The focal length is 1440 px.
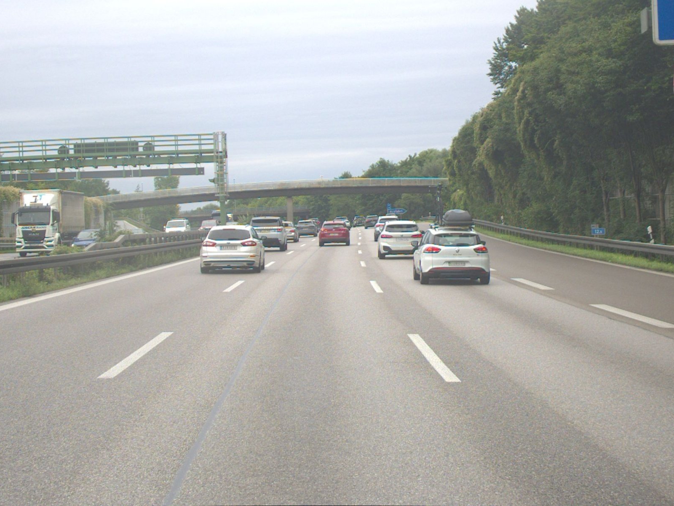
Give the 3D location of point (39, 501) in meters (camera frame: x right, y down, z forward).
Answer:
(-1.63, 1.35, 7.91)

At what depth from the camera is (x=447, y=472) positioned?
8.89 m

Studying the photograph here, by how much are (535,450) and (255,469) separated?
2057 mm

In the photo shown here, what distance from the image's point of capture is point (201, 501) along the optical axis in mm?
7937

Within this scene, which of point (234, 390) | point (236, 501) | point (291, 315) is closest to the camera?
point (236, 501)

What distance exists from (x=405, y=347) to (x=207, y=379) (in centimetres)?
431

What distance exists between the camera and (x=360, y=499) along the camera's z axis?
8007 millimetres

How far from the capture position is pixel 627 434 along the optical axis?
10570 millimetres

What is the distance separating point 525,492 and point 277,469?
166 cm

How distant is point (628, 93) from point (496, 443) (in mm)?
46743

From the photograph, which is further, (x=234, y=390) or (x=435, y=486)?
(x=234, y=390)

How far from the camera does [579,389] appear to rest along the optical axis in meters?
13.6

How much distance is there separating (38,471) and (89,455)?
721mm

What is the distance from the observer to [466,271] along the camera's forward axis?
34110 millimetres

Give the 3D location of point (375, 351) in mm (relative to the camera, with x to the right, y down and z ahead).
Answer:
(465, 1170, 17241)

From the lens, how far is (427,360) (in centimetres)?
1623

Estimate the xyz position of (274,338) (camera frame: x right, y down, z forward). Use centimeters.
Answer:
(-83, 113, 1905)

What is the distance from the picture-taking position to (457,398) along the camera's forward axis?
41.8 feet

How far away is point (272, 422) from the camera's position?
1113cm

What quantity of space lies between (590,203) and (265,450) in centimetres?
6783

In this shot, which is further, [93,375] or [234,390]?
[93,375]

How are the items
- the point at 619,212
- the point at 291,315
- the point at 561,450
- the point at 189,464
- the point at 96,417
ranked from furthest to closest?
the point at 619,212 → the point at 291,315 → the point at 96,417 → the point at 561,450 → the point at 189,464

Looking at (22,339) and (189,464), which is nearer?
(189,464)
